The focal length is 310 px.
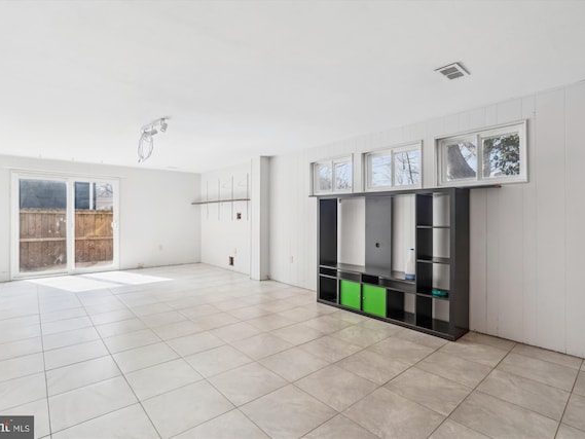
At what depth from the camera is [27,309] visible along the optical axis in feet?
14.5

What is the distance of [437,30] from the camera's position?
6.94 ft

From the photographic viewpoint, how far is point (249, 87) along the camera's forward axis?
3.04 metres

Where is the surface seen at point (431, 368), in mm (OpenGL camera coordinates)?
(1220, -1312, -2769)

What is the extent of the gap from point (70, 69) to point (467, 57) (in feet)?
10.6

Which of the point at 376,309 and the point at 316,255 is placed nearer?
the point at 376,309

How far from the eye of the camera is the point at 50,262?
22.5 feet

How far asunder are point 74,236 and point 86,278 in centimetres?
105

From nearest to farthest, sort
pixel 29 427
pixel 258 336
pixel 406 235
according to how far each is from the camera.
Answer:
pixel 29 427, pixel 258 336, pixel 406 235

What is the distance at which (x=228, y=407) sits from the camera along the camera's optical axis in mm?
2186

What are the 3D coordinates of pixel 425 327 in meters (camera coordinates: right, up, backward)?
(1.53, -1.25, -3.64)

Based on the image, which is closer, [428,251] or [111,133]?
[428,251]

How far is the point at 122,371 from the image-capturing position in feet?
8.79

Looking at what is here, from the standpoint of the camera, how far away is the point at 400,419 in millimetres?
2071

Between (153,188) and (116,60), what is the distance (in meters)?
6.12

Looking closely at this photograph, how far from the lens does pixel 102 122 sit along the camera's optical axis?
13.5 ft

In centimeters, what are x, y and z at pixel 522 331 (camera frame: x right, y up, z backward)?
(239, -116, -327)

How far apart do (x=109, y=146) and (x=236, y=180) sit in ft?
9.10

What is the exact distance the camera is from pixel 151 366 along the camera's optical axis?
2780 mm

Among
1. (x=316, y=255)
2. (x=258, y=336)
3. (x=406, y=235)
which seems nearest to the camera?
(x=258, y=336)

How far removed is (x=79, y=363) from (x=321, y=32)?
339 centimetres

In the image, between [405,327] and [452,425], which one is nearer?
[452,425]

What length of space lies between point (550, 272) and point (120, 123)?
5221 mm
